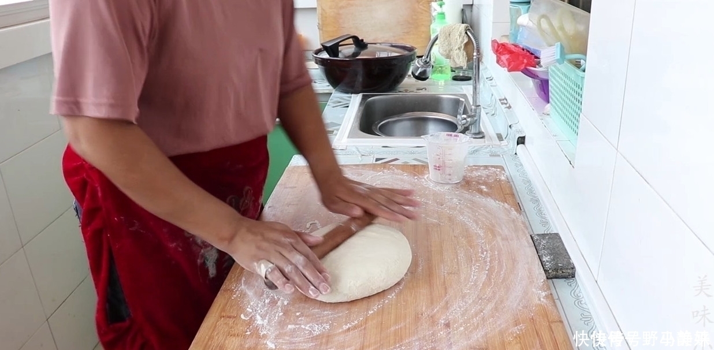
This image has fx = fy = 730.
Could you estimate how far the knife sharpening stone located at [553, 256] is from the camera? approximately 1.24m
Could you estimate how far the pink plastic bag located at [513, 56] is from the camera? approximately 1.54m
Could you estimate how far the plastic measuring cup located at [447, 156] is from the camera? approximately 1.51m
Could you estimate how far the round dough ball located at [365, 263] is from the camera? approximately 1.19m
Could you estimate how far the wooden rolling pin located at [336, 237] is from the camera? approximately 1.26m
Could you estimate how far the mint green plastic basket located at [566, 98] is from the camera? approximately 1.36m
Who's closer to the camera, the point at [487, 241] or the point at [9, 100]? the point at [487, 241]
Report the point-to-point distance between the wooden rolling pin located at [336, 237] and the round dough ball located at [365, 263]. approximately 0.09m
